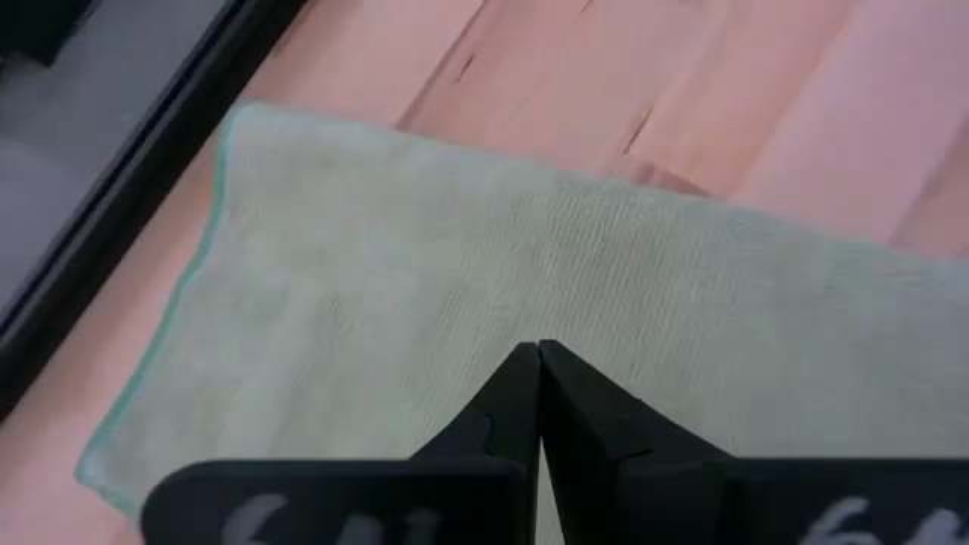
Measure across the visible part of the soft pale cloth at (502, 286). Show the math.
Actual size ≈ 27.8 cm
Edge pixels: (166, 310), (915, 258)
Size in the image = √((915 - 166)² + (310 - 258)²) = 751 px
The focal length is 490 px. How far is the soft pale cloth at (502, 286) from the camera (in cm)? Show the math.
Distance from the camera = focal length · actual size / size in the image = 490 · 27.8 / 751 = 18.1 cm
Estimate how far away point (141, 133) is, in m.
0.229
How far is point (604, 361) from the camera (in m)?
0.153
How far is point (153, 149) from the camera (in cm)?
22.6
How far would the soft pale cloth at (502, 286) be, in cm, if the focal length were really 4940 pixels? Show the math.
Distance from the camera = focal length · actual size / size in the image = 4940 · 27.8 / 751 = 182.9 cm
